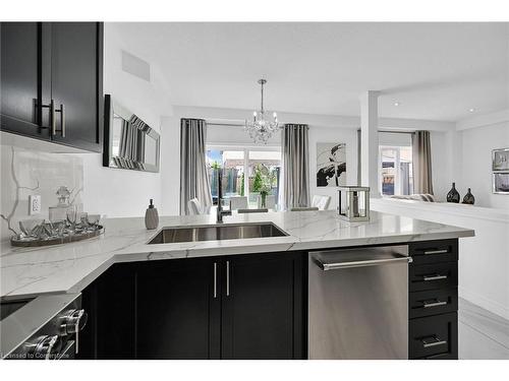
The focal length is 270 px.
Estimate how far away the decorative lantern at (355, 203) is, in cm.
190.0
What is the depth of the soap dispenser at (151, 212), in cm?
163.6
